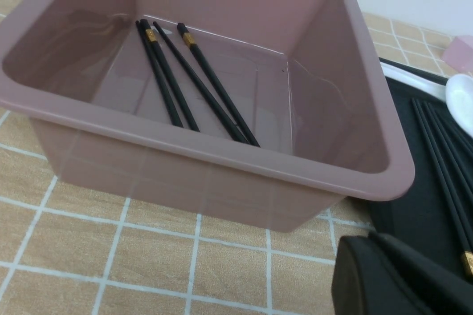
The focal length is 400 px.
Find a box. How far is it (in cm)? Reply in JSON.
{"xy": [209, 142], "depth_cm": 18.8}
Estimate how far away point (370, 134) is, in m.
0.246
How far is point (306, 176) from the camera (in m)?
0.191
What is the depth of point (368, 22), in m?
0.559
